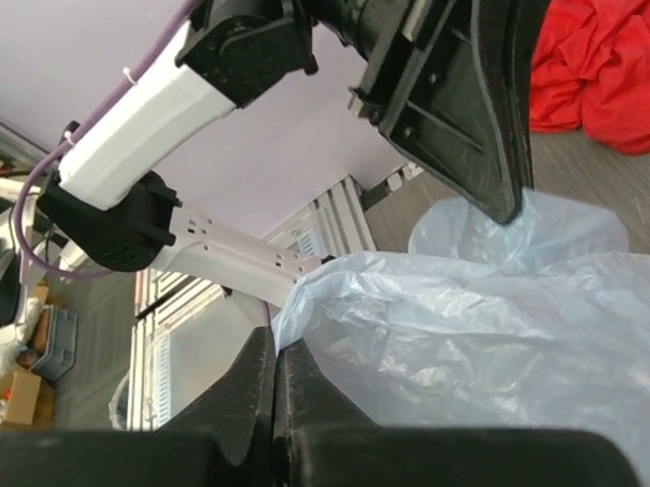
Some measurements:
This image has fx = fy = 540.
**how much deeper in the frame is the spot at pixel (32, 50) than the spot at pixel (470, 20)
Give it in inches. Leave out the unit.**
16.0

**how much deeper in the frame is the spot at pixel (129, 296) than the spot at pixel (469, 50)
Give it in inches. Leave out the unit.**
105.2

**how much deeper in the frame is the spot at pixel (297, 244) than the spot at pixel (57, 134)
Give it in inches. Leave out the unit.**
6.9

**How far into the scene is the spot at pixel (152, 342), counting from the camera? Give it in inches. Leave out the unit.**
42.4

